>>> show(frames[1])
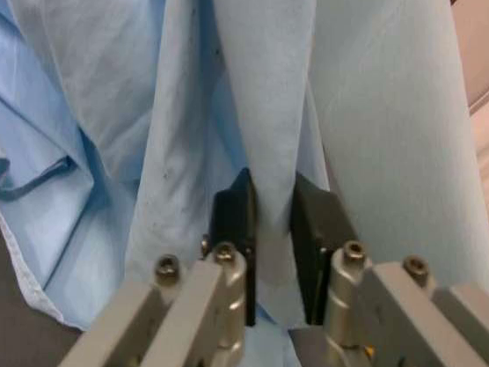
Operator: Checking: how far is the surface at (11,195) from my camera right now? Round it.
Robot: The surface at (11,195) lies at roughly 23 centimeters from the camera.
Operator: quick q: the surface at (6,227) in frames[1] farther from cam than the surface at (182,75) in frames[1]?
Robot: yes
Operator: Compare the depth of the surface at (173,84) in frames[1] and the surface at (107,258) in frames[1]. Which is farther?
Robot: Of the surface at (173,84) in frames[1] and the surface at (107,258) in frames[1], the more distant from the viewpoint is the surface at (107,258) in frames[1].
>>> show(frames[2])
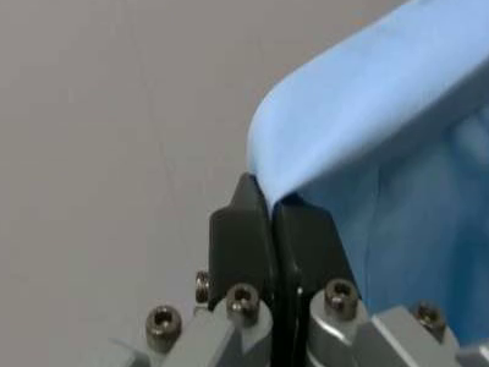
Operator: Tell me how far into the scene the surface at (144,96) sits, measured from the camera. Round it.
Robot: By my estimate, the surface at (144,96) is 63 centimeters from the camera.
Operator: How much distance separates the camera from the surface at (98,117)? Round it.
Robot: In camera coordinates, the surface at (98,117) has a depth of 61 centimeters.
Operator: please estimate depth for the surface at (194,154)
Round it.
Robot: From the lens, the surface at (194,154) is about 67 centimeters away.
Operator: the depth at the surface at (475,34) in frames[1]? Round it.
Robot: Measured from the camera, the surface at (475,34) in frames[1] is 82 centimeters away.
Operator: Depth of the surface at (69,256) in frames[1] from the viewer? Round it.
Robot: The estimated depth of the surface at (69,256) in frames[1] from the camera is 23 centimeters.
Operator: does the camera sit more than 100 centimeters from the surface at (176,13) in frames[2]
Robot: no
